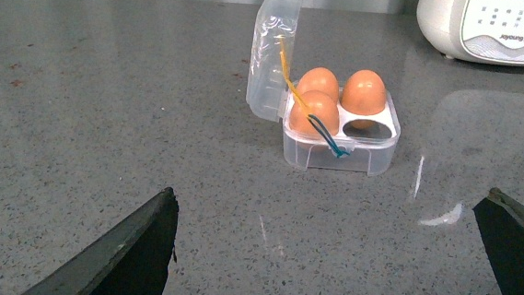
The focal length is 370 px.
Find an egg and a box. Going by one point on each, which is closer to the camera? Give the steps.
Egg: at (318, 79), depth: about 33.6 cm
Box: at (371, 146), depth: about 29.8 cm
Depths: 29.8 < 33.6
Answer: box
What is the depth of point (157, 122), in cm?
37.5
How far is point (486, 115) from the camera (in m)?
0.415
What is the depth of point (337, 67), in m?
0.511
